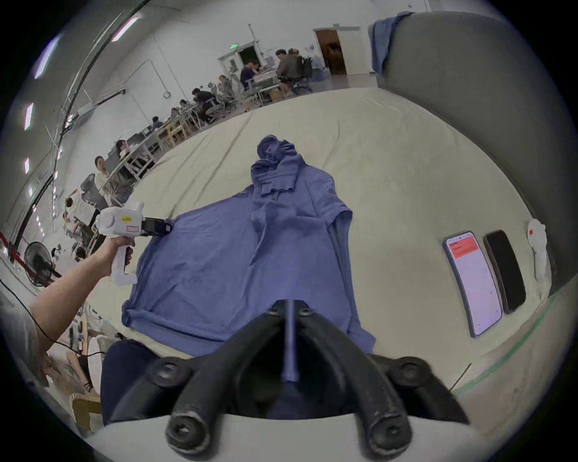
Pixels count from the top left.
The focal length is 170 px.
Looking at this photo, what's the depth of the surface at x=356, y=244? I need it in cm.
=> 25.6 cm
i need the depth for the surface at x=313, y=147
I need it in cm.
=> 45.7 cm
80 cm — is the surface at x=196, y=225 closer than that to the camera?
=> Yes
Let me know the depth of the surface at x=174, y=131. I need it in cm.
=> 381.1 cm
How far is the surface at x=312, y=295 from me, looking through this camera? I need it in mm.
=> 227 mm
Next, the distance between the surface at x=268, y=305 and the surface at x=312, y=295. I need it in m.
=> 0.068 m
